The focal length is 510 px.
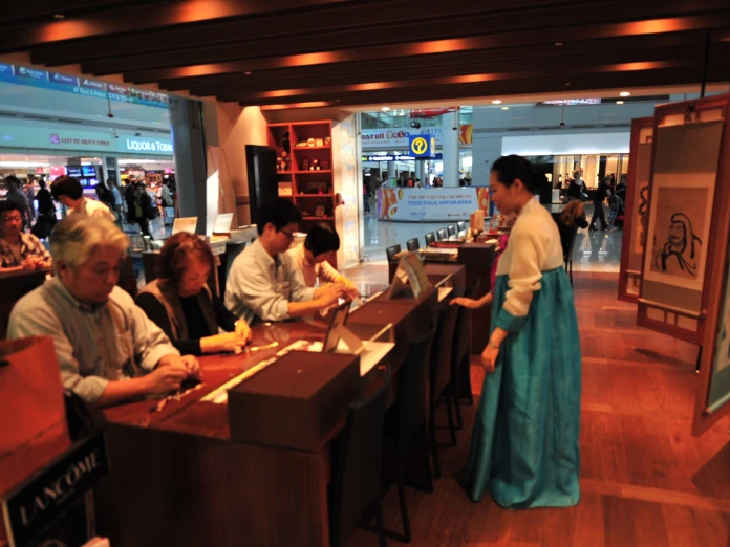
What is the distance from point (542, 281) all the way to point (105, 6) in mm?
3509

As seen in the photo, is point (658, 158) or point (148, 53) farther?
point (148, 53)

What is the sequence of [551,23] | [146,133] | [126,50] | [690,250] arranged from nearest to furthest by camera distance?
[690,250] < [551,23] < [126,50] < [146,133]

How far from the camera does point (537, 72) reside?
18.7 ft

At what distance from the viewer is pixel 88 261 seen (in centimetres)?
152

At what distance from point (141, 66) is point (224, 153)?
7.16 ft

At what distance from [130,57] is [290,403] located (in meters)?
4.82

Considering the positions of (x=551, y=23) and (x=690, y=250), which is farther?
(x=551, y=23)

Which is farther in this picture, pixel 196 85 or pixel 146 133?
pixel 146 133

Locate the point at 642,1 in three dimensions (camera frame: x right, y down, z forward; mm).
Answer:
(1897, -1860, 3434)

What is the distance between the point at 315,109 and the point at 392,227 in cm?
642

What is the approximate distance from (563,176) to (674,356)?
13.1 metres

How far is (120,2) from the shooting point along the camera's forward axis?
11.5 feet

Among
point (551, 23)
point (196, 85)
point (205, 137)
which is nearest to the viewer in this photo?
point (551, 23)

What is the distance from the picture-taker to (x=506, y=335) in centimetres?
231

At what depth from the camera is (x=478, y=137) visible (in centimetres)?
1775

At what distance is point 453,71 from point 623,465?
433 centimetres

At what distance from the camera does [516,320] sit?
2.23 m

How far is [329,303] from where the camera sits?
2.81 metres

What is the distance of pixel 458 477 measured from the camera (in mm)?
2758

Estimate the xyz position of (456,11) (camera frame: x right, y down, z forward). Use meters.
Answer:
(0.64, -1.82, 3.51)

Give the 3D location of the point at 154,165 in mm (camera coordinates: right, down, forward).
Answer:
(-6864, -3550, 16895)

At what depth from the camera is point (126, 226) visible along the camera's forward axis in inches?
559
